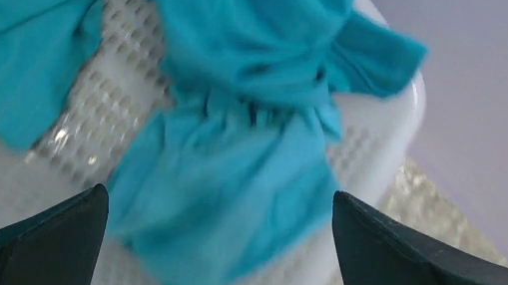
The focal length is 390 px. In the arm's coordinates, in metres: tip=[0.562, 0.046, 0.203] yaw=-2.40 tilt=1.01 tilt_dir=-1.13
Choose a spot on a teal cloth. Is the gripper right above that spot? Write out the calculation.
Teal cloth: at (223, 183)
Spot straight below the gripper: (160, 189)
Offset right in the image ~ 0.035 m
Offset up in the image ~ 0.004 m
Image right, in the arm's axes = (cos(yaw), sin(yaw)) = (cos(-2.40), sin(-2.40)) = (-0.737, -0.675)
Image up, in the arm's axes = (-sin(yaw), cos(yaw)) = (0.675, -0.737)
Move = offset right * image right + offset up * image up = 0.035 * (-0.737, -0.675) + 0.004 * (0.675, -0.737) = (-0.023, -0.027) m
Goal = tip + move = (0.562, 0.046) + (-0.023, -0.027) = (0.539, 0.019) m
Length of the move = sqrt((-0.023)**2 + (-0.027)**2) = 0.035 m
Lined up (within 0.02 m)? 0.035 >= 0.02, so no
